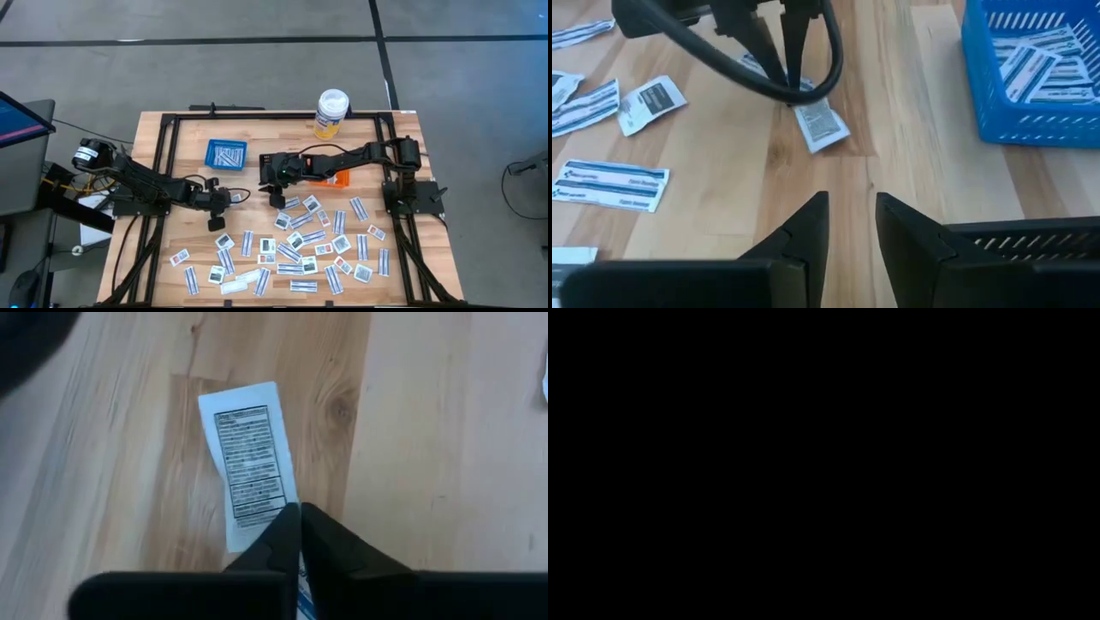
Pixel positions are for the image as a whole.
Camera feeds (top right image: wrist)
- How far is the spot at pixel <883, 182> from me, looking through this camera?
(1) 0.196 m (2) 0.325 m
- 1
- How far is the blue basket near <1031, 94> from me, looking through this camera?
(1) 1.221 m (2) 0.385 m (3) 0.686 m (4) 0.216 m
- 4
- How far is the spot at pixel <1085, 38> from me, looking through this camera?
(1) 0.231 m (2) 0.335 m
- 1
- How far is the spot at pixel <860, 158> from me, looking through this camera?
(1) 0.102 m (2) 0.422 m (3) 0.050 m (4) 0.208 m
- 4
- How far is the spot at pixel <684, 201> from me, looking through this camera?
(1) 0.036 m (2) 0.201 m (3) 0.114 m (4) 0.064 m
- 2
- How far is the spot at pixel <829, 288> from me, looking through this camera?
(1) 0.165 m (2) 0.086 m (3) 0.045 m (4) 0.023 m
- 1
